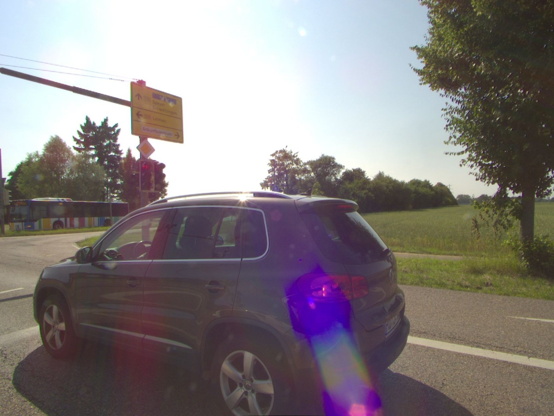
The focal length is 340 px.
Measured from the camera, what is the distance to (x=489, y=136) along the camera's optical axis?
789 cm

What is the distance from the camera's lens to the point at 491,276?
779 cm

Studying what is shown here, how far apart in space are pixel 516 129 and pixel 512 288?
3.31m

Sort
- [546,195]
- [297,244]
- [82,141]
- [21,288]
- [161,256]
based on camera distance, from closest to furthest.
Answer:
1. [297,244]
2. [161,256]
3. [21,288]
4. [546,195]
5. [82,141]

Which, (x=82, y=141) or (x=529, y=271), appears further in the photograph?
(x=82, y=141)

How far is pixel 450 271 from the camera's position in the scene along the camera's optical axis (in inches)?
338

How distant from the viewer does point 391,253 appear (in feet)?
8.87

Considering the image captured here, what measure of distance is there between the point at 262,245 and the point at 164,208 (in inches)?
46.9

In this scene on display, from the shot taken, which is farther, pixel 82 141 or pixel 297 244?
pixel 82 141

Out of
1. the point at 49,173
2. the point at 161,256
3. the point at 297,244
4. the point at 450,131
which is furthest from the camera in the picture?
the point at 49,173

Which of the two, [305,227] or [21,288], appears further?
[21,288]

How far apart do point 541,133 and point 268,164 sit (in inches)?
2660

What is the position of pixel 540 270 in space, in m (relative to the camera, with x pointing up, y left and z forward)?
(-1.38, -6.10, 7.77)

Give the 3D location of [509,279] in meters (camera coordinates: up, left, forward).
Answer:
(-1.54, -5.16, 7.45)

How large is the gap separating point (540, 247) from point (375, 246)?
7397mm

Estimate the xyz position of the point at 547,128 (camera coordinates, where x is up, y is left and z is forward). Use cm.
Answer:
(152, -541, 675)

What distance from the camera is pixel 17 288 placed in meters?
7.13

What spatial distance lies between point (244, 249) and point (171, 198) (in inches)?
46.4

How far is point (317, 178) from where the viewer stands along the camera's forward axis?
1894 inches

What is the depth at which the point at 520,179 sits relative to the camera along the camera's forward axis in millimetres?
7994

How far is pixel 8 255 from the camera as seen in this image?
42.7 ft

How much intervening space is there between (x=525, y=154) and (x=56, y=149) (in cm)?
5030

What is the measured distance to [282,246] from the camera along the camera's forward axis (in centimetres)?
236
